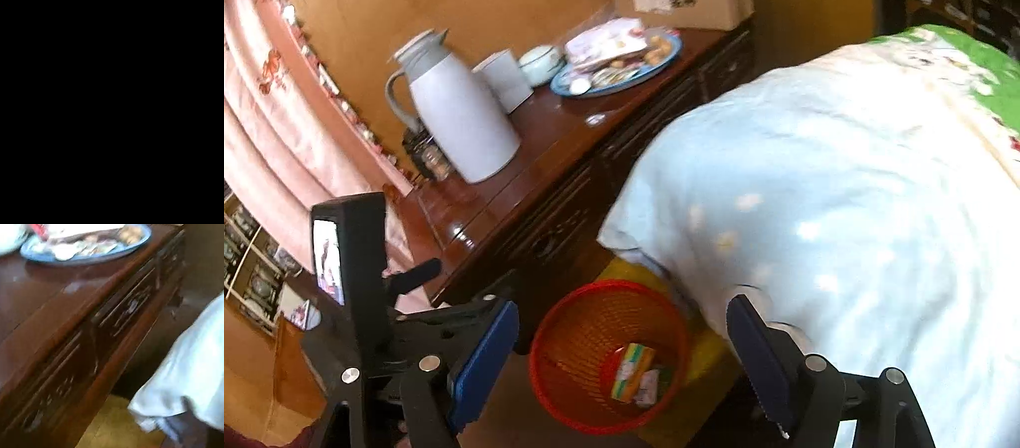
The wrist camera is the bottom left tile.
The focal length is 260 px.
camera-nearest of point (163, 276) and point (103, 405) ... Point (103, 405)
sensor-to-point (63, 351) distance ... 39 cm
point (215, 291) to point (106, 439) dist ... 81 cm
point (63, 351) → point (103, 405) length ... 22 cm
